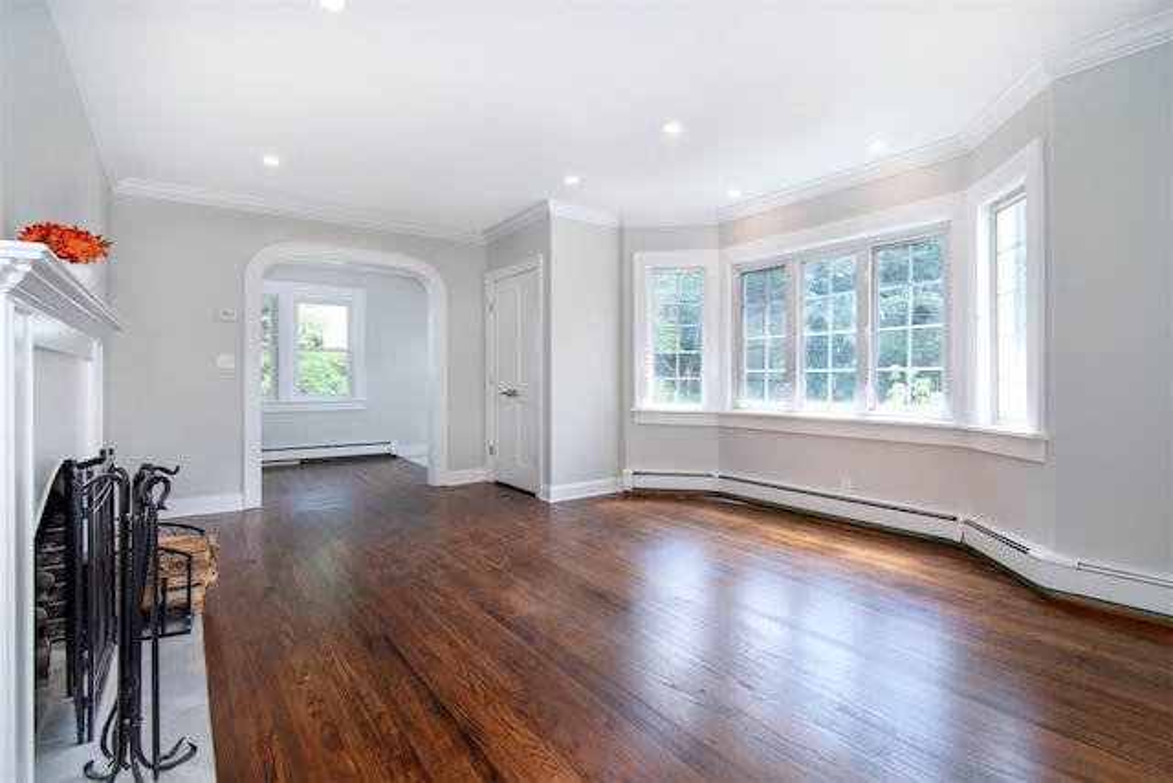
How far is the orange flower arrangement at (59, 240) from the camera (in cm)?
184.1
